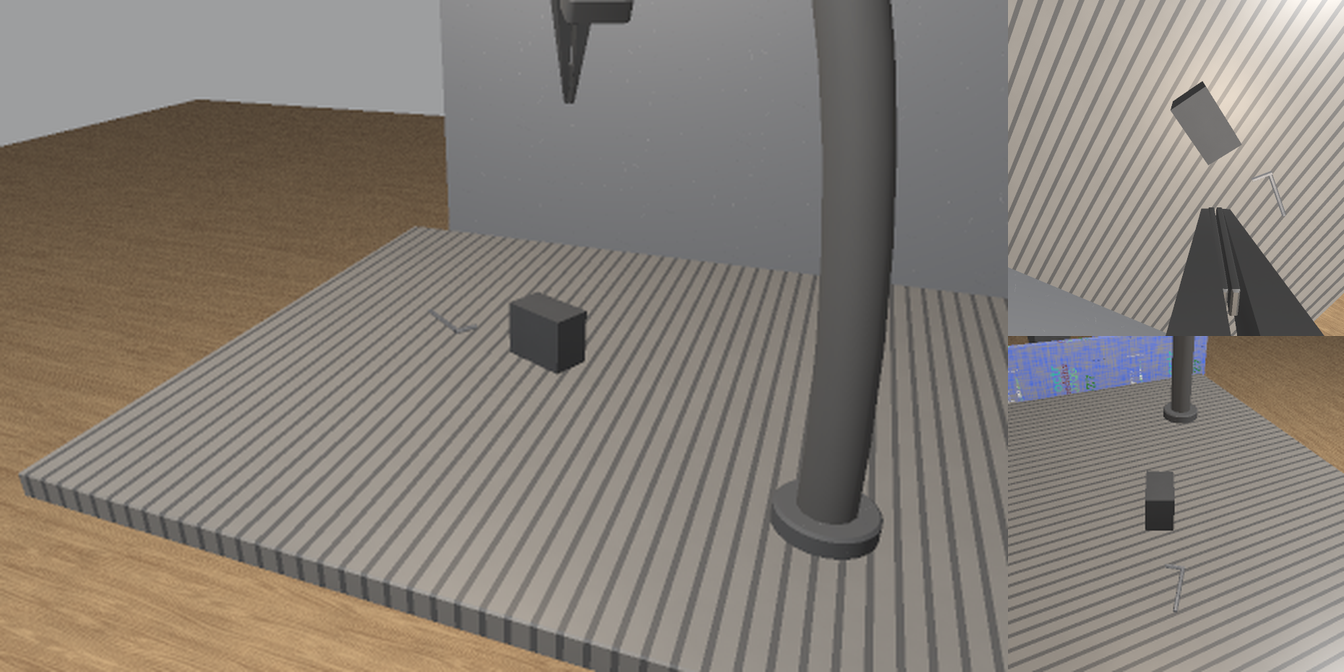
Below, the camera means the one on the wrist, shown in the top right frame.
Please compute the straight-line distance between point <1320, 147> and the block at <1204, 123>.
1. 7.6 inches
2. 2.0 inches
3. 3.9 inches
1
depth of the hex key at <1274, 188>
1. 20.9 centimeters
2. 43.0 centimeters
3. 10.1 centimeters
2
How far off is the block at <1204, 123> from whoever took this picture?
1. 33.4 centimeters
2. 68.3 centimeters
1
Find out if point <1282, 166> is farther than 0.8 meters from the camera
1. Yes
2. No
2
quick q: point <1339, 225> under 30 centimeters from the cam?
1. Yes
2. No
2
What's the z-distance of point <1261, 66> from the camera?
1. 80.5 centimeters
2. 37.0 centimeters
2
